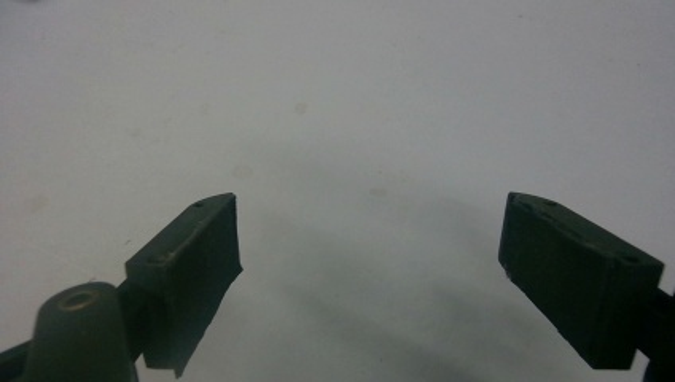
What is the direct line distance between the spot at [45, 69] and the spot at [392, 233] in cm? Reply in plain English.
In the real scene, the spot at [45, 69] and the spot at [392, 233] are separated by 20.9 cm, point to point.
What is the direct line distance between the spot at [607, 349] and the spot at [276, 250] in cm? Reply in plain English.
In the real scene, the spot at [607, 349] and the spot at [276, 250] are separated by 9.4 cm, point to point.
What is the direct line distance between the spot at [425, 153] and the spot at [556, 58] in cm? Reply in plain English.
In the real scene, the spot at [425, 153] and the spot at [556, 58] are separated by 8.9 cm, point to point.
